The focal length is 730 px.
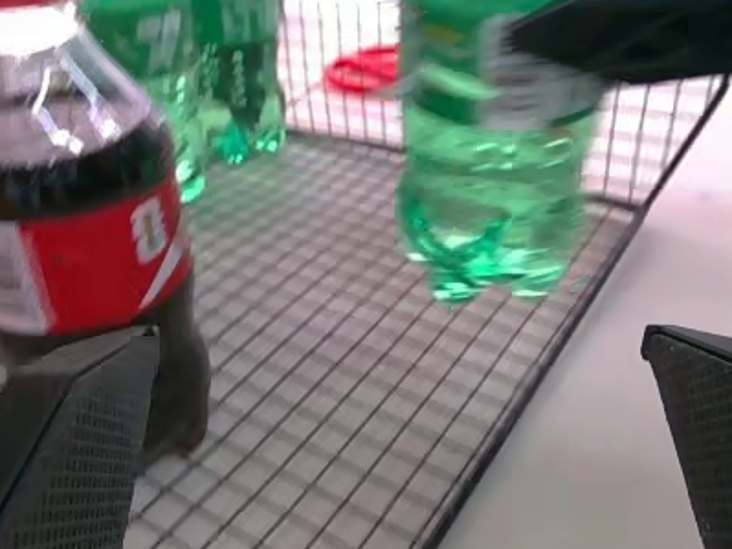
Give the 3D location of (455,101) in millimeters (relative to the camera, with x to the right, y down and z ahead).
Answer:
(23, -44, 187)

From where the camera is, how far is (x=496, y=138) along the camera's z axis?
0.189 metres

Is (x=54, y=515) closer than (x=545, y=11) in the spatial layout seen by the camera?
Yes

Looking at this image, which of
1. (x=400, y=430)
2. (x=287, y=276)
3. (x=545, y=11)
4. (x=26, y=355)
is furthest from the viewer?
(x=287, y=276)

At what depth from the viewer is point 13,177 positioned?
16.5cm

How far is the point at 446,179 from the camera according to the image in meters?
0.204

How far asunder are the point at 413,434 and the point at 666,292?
135mm

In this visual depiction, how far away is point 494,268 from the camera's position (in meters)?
0.212

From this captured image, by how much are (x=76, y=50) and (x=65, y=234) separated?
4.5 centimetres

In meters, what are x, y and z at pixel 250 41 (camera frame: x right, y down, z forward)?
(-0.062, -0.124, 0.384)

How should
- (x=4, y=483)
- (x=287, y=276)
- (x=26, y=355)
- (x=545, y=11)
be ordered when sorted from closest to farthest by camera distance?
(x=4, y=483) → (x=545, y=11) → (x=26, y=355) → (x=287, y=276)

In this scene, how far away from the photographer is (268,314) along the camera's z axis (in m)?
0.300

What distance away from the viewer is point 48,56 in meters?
0.168

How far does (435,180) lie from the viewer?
0.206 m

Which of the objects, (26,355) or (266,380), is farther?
(266,380)

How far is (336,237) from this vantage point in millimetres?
350

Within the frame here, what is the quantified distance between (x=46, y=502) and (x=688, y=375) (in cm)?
7.6

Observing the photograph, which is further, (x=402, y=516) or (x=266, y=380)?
(x=266, y=380)

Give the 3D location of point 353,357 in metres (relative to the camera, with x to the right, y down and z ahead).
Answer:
(-0.005, 0.032, 0.278)

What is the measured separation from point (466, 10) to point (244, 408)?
15.4 cm

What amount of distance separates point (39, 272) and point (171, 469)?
0.088m

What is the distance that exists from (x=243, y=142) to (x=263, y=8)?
7.5cm

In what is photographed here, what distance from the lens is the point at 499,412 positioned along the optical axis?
25.3 centimetres
